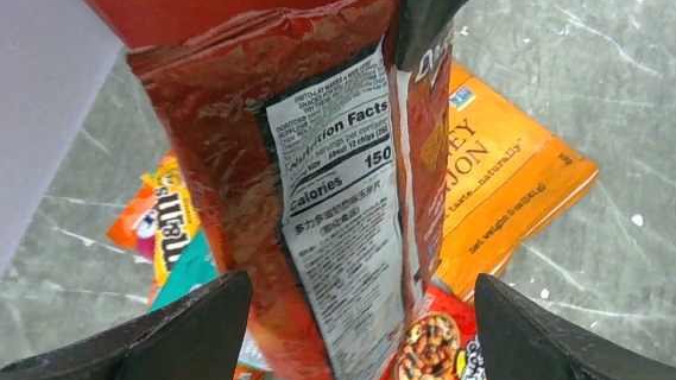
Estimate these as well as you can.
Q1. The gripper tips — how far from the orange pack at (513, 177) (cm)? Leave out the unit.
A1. 31.7

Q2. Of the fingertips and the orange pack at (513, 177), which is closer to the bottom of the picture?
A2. the fingertips

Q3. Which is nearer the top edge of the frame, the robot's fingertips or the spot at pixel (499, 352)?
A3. the robot's fingertips

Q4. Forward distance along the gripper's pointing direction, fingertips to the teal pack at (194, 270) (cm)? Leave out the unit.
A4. 15.2

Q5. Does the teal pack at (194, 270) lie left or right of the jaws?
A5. left

